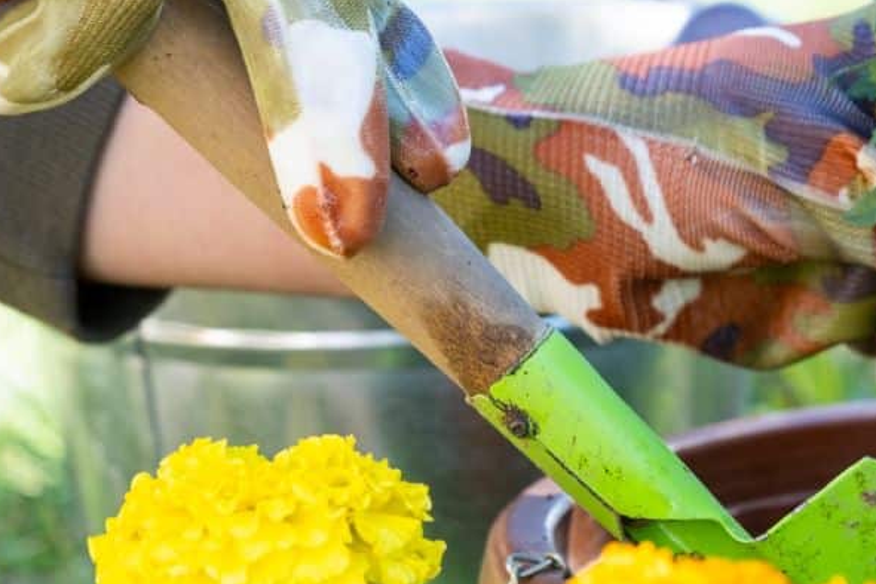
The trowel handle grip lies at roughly 66.7 cm from the camera.
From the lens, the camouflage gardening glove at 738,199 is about 76.5 cm away.
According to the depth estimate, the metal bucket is 87.6 cm from the camera.
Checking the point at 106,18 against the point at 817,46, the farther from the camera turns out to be the point at 817,46.
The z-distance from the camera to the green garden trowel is 67.2 cm.
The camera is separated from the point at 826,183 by 75.4 cm.
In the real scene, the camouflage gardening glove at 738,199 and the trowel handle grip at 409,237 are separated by 12.2 cm, point to point.
